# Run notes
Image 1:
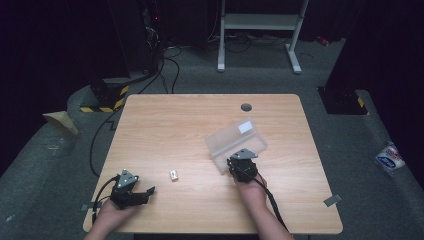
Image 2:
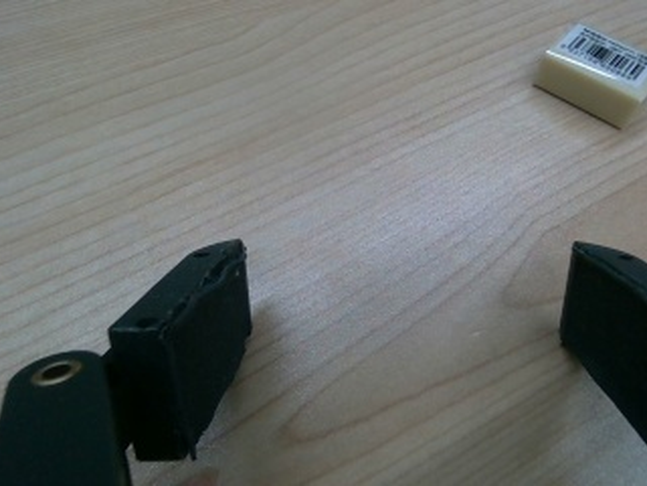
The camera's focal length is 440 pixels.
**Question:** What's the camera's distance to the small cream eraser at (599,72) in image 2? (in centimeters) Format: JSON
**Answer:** {"value_cm": 13.0}

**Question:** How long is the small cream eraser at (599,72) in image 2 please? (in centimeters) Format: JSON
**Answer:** {"value_cm": 3.2}

